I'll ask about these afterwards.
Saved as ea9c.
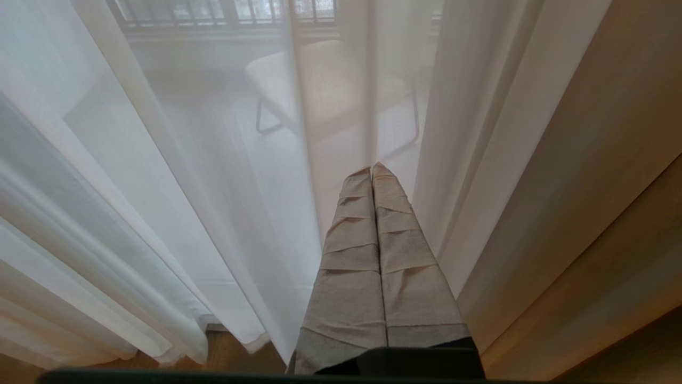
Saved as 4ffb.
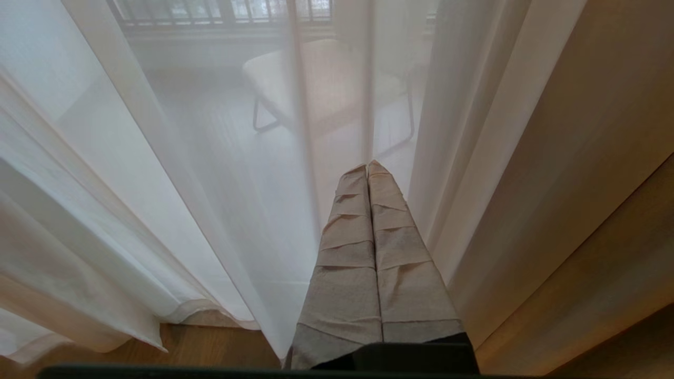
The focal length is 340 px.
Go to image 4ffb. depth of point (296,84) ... 41.4 cm.
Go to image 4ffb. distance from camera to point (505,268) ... 55.6 cm.
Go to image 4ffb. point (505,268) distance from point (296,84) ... 43.8 cm.
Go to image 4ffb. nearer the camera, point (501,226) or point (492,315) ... Point (501,226).
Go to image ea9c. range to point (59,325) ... 90.5 cm.
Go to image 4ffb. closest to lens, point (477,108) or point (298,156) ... Point (477,108).
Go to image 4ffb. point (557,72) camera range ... 35.8 cm.
